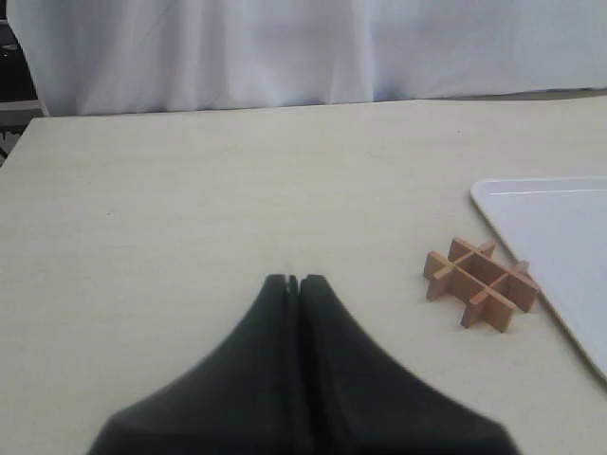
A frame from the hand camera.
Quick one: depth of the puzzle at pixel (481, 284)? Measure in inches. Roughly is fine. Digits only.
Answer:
13
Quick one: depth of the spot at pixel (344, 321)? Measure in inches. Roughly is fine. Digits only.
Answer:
4
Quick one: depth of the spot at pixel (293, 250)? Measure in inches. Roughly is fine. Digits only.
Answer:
16
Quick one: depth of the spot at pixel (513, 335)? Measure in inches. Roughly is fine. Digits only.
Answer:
13
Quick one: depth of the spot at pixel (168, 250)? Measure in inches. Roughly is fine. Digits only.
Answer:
16
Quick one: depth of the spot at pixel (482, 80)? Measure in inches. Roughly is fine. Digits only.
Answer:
27
